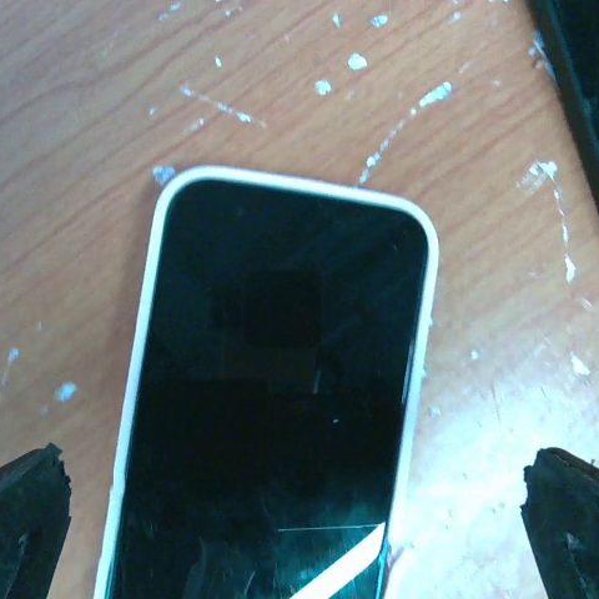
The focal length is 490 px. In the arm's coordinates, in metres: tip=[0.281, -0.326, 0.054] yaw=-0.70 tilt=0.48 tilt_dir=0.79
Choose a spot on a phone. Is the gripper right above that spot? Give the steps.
Phone: at (270, 414)
Where the gripper would land: (291, 439)
Error right in the image ≈ -0.006 m
Error up in the image ≈ 0.007 m
Image right, in the arm's axes = (cos(yaw), sin(yaw)) = (cos(-0.70), sin(-0.70)) = (0.765, -0.644)
Image up, in the arm's axes = (-sin(yaw), cos(yaw)) = (0.644, 0.765)
Move = error right · image right + error up · image up = -0.006 · (0.765, -0.644) + 0.007 · (0.644, 0.765) = (0.000, 0.009) m
New position = tip + move = (0.281, -0.326) + (0.000, 0.009) = (0.281, -0.317) m
Distance to move = √(0.000² + 0.009²) = 0.009 m
Lined up (within 0.02 m)? 0.009 < 0.02, so yes
